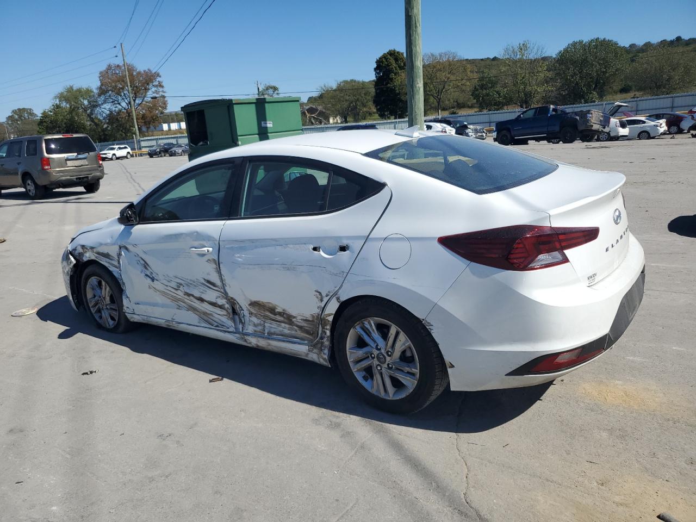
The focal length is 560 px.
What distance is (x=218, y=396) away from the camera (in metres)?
3.92

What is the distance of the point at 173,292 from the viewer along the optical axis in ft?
14.4

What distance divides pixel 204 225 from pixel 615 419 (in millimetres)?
2976

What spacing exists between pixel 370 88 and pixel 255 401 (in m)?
77.7

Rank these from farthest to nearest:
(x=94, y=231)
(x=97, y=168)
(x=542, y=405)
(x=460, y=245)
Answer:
1. (x=97, y=168)
2. (x=94, y=231)
3. (x=542, y=405)
4. (x=460, y=245)

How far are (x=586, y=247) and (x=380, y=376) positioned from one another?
54.4 inches

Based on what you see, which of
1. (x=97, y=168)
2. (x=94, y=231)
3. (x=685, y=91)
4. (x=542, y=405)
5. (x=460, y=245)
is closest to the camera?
(x=460, y=245)

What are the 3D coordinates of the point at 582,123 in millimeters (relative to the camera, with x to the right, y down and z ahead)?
(11012, -6484, 26422)

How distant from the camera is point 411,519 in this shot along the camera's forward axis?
257 centimetres

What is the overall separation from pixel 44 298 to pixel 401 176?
5.15 meters

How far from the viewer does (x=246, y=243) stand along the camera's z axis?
3.80 meters

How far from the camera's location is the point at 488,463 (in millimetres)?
2941

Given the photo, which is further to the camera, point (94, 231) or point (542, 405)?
point (94, 231)

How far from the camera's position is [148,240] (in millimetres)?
4480

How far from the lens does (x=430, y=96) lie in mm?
73500

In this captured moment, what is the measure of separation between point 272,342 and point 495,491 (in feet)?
5.85

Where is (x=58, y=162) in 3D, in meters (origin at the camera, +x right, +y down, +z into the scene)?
(-8.51, -2.90, 16.53)

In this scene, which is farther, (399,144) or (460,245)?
(399,144)

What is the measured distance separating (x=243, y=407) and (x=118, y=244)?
6.44 feet

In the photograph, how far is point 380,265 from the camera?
3162 mm

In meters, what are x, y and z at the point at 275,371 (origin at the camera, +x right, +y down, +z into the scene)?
(-0.55, 0.84, 4.26)

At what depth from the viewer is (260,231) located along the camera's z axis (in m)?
3.74

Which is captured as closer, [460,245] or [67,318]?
[460,245]
